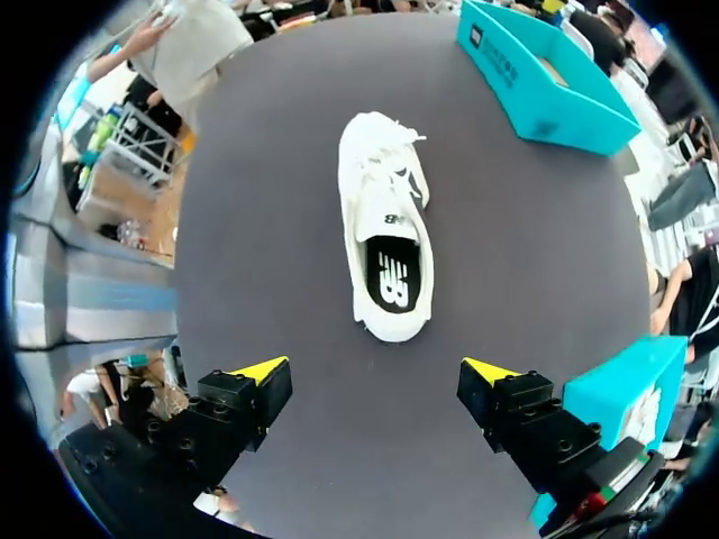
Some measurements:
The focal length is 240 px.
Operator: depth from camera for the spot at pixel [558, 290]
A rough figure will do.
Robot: about 27 centimetres
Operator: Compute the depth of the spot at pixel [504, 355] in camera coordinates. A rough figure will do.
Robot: about 27 centimetres
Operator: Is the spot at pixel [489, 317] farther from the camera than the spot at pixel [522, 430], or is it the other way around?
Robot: the spot at pixel [489, 317]
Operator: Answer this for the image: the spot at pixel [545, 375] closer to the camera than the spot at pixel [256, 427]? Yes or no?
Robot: no
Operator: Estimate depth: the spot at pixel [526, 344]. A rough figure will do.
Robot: about 27 centimetres
